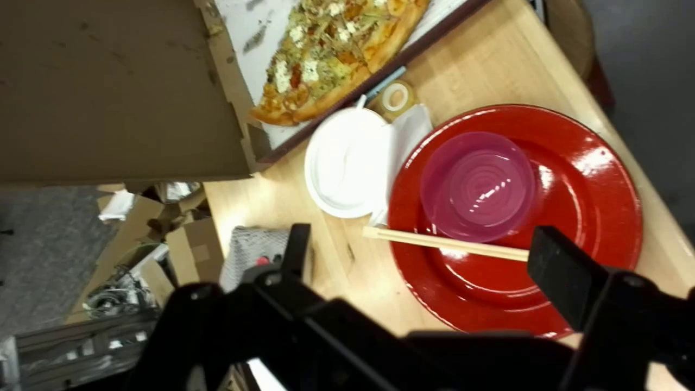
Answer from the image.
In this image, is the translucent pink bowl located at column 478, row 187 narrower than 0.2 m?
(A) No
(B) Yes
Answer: (B)
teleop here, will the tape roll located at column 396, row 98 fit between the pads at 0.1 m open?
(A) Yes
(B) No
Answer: (A)
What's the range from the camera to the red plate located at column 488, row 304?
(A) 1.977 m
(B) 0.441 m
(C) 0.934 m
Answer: (B)
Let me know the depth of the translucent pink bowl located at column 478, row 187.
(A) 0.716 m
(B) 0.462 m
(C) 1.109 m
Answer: (B)
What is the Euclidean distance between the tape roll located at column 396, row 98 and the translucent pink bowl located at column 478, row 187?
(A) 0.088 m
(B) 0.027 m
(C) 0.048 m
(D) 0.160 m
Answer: (D)
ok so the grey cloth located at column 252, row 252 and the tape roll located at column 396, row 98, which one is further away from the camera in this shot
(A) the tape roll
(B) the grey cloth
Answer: (B)
